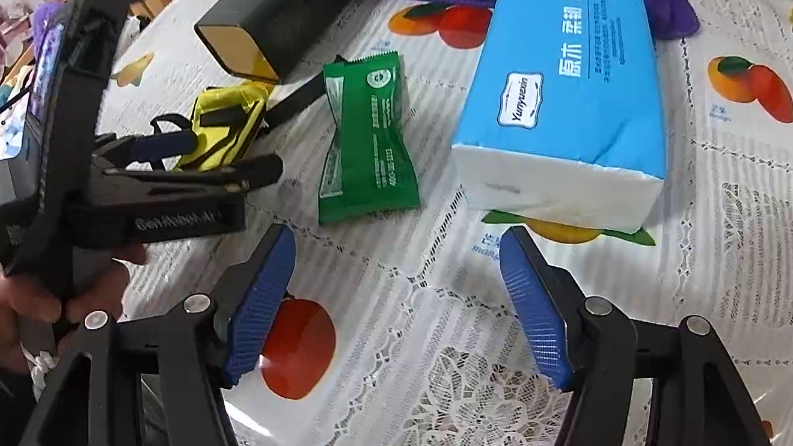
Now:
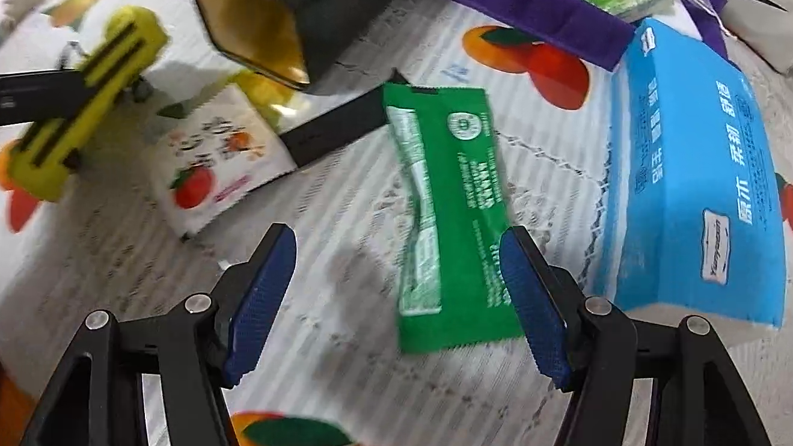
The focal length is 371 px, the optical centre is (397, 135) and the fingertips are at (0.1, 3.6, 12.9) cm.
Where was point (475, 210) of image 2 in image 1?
[377, 128]
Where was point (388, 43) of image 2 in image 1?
[336, 40]
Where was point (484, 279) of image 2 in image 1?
[374, 169]
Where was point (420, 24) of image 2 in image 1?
[360, 21]
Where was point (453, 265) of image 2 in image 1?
[354, 164]
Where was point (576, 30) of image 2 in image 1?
out of view
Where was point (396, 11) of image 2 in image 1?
[344, 16]
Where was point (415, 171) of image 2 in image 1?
[337, 114]
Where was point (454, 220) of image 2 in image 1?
[360, 138]
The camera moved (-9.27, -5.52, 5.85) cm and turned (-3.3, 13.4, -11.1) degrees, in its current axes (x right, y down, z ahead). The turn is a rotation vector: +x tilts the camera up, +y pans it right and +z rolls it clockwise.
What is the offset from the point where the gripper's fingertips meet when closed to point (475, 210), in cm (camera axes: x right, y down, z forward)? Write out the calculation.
Match in image 1: (377, 128)
Lens distortion: small
With the camera's turn undone = (377, 128) rotated by (3.3, -13.4, 11.1) degrees = (292, 93)
Disparity in x = 292 - 475 = -183 px
Pixels from centre = 292 - 397 = -105 px
Depth = (focal length * move right - pixels from centre * move ahead) / disparity = (371 * (-9.27) - (-105) * 5.85) / (-183) = (-3439.17 - (-614.25)) / (-183) = -2824.92 / (-183) = 15.4 cm
Right of the camera ≈ 3.4 cm
Down from the camera ≈ 3.2 cm
Offset = (right, down, depth) - fingertips = (3.4, 3.2, 15.4) - (0.1, 3.6, 12.9) = (3.3, -0.4, 2.5) cm
Would closing now pinch that exact spot? no
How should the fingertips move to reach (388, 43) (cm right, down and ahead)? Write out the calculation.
Match in image 1: (336, 40)
Lens distortion: small
With the camera's turn undone = (336, 40) rotated by (3.3, -13.4, 11.1) degrees = (264, -10)
Disparity in x = 264 - 388 = -124 px
Pixels from centre = 264 - 397 = -133 px
Depth = (focal length * move right - pixels from centre * move ahead) / disparity = (371 * (-9.27) - (-133) * 5.85) / (-124) = (-3439.17 - (-778.05)) / (-124) = -2661.12 / (-124) = 21.5 cm
Right of the camera ≈ -0.6 cm
Down from the camera ≈ -5.5 cm
Offset = (right, down, depth) - fingertips = (-0.6, -5.5, 21.5) - (0.1, 3.6, 12.9) = (-0.7, -9.1, 8.6) cm
Would closing now pinch that exact spot? no
